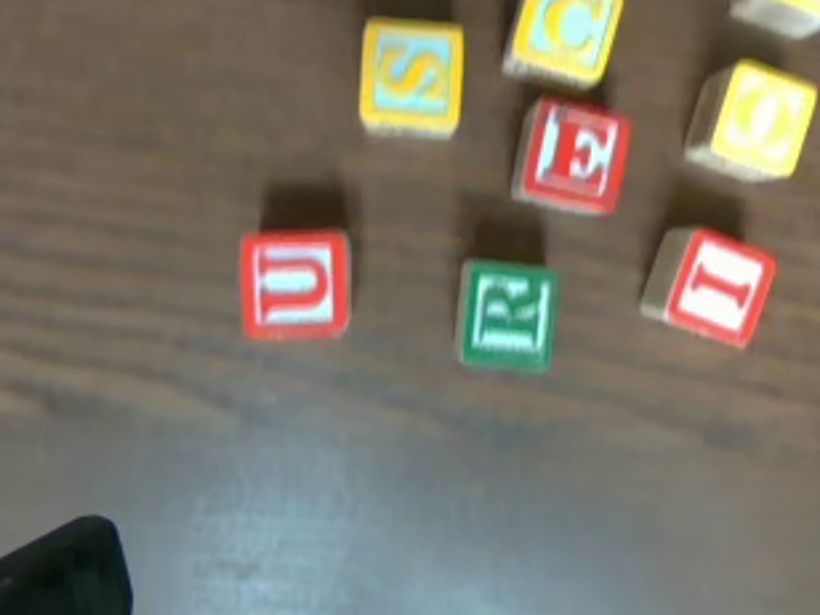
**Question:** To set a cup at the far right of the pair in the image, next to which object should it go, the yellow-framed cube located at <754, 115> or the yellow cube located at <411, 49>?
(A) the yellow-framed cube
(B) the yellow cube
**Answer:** (A)

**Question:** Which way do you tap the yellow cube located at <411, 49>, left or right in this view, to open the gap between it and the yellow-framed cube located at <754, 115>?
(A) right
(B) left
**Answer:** (B)

